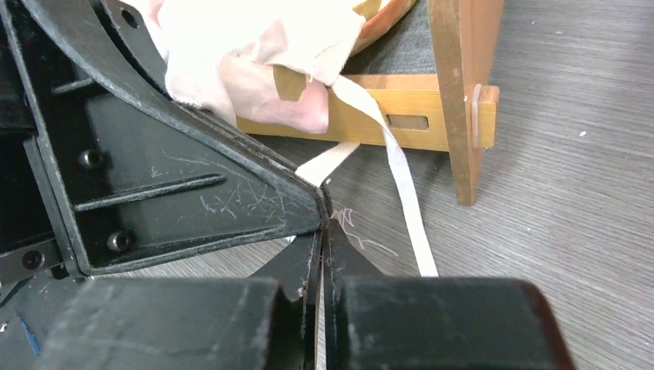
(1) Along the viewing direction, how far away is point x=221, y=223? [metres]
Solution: approximately 0.116 m
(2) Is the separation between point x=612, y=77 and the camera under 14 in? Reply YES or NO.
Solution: YES
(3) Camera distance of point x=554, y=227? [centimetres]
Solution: approximately 19.3 cm
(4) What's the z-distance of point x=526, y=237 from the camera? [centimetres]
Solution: approximately 19.6 cm
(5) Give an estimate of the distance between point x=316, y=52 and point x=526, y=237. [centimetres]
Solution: approximately 16.0 cm
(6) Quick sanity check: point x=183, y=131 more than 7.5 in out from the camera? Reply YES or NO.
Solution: NO
